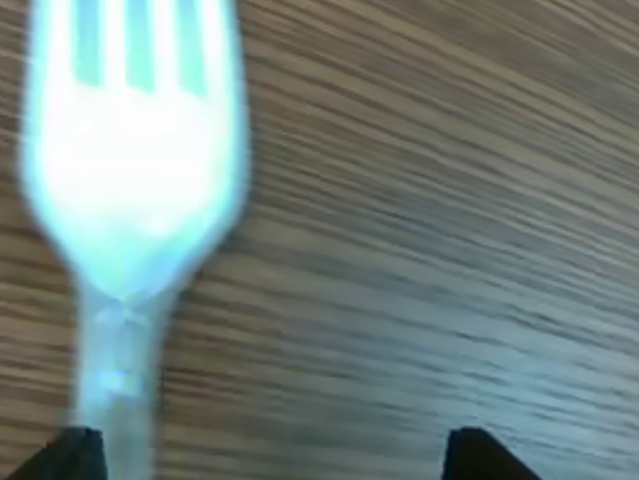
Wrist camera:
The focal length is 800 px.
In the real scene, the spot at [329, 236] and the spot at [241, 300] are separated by 18 mm, point to point.
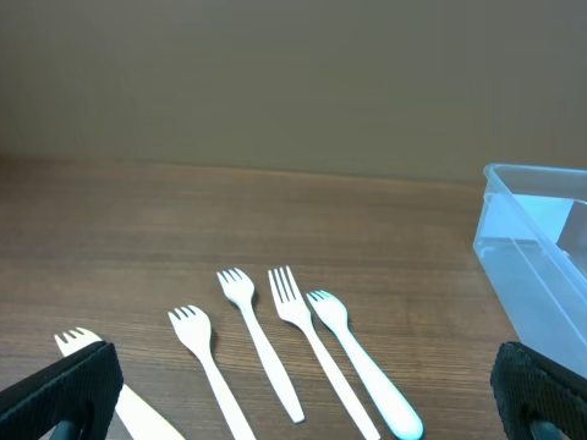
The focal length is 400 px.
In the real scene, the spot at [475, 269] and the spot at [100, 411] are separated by 404 mm, point to point.
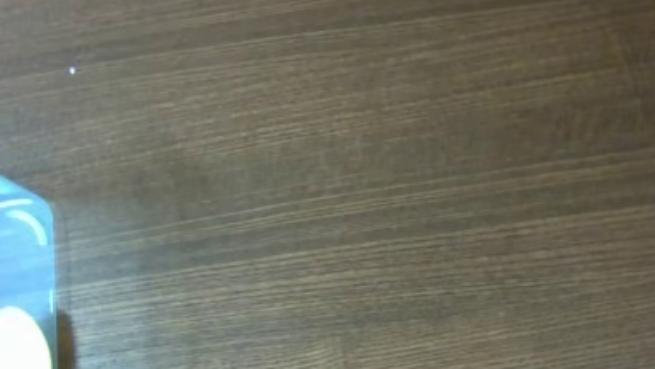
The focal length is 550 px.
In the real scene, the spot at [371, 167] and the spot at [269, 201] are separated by 55 mm, point to point.
